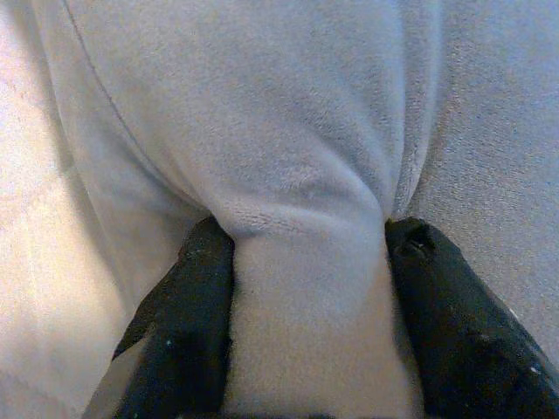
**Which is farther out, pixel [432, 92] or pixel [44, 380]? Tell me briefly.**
It would be pixel [44, 380].

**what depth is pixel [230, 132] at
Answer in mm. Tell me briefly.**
It's roughly 70 mm from the lens.

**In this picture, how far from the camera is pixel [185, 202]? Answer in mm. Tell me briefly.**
Looks like 89 mm.

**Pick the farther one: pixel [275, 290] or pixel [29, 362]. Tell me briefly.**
Pixel [29, 362] sits farther back.

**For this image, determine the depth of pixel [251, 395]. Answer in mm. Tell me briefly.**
I'd say 63 mm.

